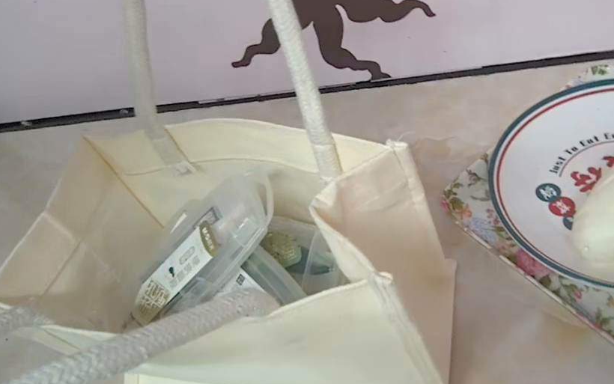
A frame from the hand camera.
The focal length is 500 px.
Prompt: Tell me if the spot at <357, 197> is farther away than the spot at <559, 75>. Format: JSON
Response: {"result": false}

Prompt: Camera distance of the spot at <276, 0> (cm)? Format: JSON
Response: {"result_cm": 23.9}

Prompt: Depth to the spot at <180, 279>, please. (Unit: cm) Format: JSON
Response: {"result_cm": 30.8}

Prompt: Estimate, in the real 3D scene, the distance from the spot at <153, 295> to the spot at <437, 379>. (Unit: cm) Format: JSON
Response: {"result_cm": 17.4}

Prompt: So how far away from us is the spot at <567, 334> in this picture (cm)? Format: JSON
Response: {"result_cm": 29.7}

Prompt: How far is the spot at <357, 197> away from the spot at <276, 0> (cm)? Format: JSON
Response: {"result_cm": 9.5}

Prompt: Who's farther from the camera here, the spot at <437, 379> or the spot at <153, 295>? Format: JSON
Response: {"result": "spot at <153, 295>"}

